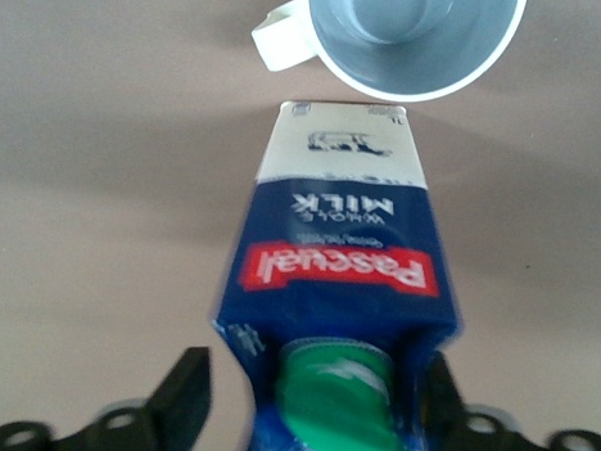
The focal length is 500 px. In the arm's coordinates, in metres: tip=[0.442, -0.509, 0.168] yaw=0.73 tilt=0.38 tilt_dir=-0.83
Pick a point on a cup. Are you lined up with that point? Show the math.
Cup: pixel (409, 8)
Going straight down, the gripper lands at: (314, 389)
Offset right in the image ≈ 0.048 m
Offset up in the image ≈ 0.100 m
Image right, in the arm's axes = (cos(yaw), sin(yaw)) = (cos(0.73), sin(0.73)) = (0.745, 0.667)
Image up, in the arm's axes = (-sin(yaw), cos(yaw)) = (-0.667, 0.745)
Move = offset right × image right + offset up × image up = 0.048 × (0.745, 0.667) + 0.100 × (-0.667, 0.745) = (-0.031, 0.107) m
Target = tip + move = (0.442, -0.509) + (-0.031, 0.107) = (0.411, -0.402) m
Distance to move = √((-0.031)² + 0.107²) = 0.111 m
Lined up (within 0.02 m)? 0.111 ≥ 0.02, so no
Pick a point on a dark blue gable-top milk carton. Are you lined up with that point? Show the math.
Dark blue gable-top milk carton: pixel (334, 316)
Going straight down, the gripper lands at: (314, 389)
Offset right in the image ≈ 0.007 m
Offset up in the image ≈ 0.044 m
Image right, in the arm's axes = (cos(yaw), sin(yaw)) = (cos(0.73), sin(0.73)) = (0.745, 0.667)
Image up, in the arm's axes = (-sin(yaw), cos(yaw)) = (-0.667, 0.745)
Move = offset right × image right + offset up × image up = 0.007 × (0.745, 0.667) + 0.044 × (-0.667, 0.745) = (-0.024, 0.037) m
Target = tip + move = (0.442, -0.509) + (-0.024, 0.037) = (0.418, -0.472) m
Distance to move = √((-0.024)² + 0.037²) = 0.044 m
Lined up (within 0.02 m)? 0.044 ≥ 0.02, so no
